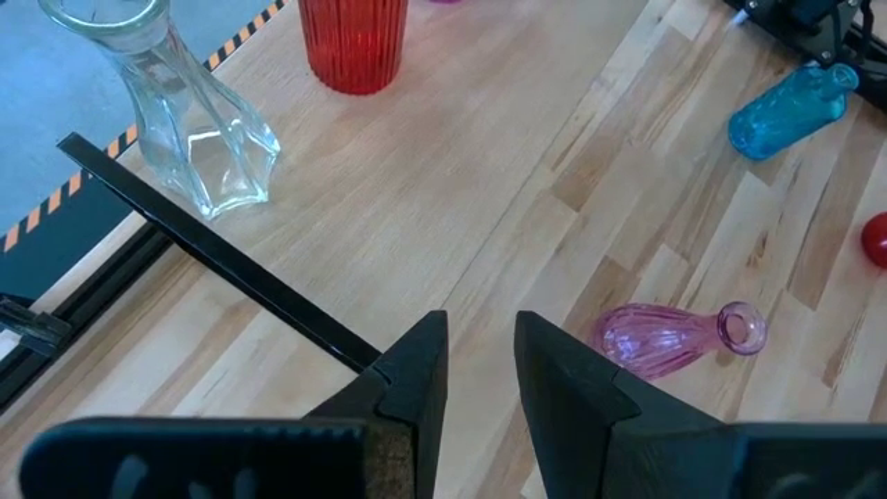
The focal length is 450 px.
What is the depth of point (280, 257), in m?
0.248
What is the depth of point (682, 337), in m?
0.328
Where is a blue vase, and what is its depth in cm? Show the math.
Position in the image: (801, 104)
Opposite edges: (780, 83), (808, 133)
Size in pixels = sqrt((808 - 780)**2 + (133 - 83)**2) = 57 px
Real size ~ 5.7 cm
Distance from the camera = focal length * real size / size in pixels = 450 * 5.7 / 57 = 45.0 cm
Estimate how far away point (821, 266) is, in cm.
48.5
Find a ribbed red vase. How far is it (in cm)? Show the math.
Position in the image: (352, 28)
Opposite edges: (306, 47), (401, 47)
Size in pixels = 401 - 306 = 95 px
Real size ~ 5.5 cm
Distance from the camera = focal length * real size / size in pixels = 450 * 5.5 / 95 = 26.1 cm
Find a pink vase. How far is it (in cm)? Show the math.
Position in the image: (652, 337)
Opposite edges: (676, 309), (677, 368)
Size in pixels = sqrt((677 - 676)**2 + (368 - 309)**2) = 59 px
Real size ~ 4.7 cm
Distance from the camera = focal length * real size / size in pixels = 450 * 4.7 / 59 = 35.8 cm
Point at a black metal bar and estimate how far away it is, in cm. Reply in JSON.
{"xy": [204, 244], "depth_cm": 21.5}
